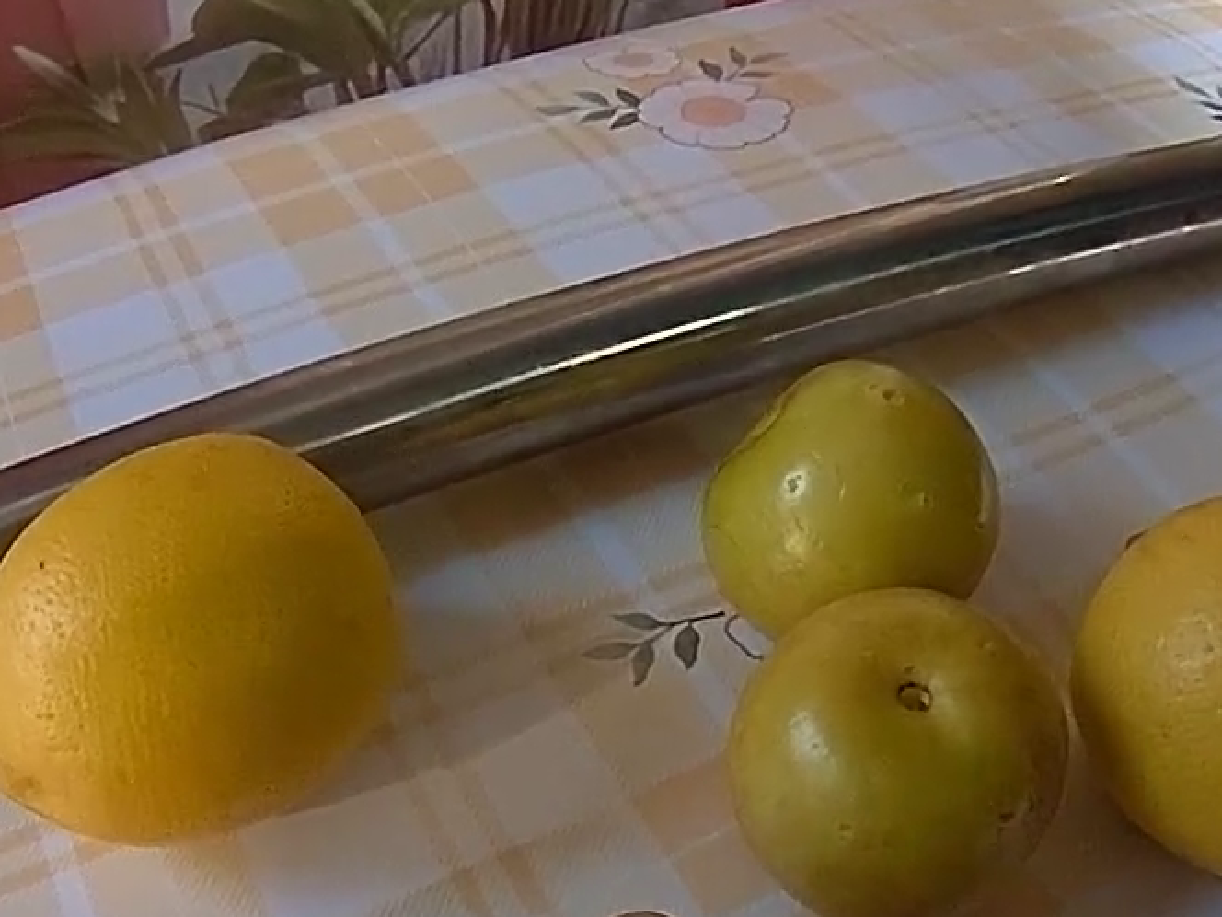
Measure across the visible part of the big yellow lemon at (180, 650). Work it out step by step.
True size ≈ 5.2 cm
Opposite edges: (143, 452), (214, 827)
Apparent size = √((214 - 143)² + (827 - 452)²) = 382 px
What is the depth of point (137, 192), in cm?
31.4
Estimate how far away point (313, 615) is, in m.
0.181
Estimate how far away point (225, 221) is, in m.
0.304
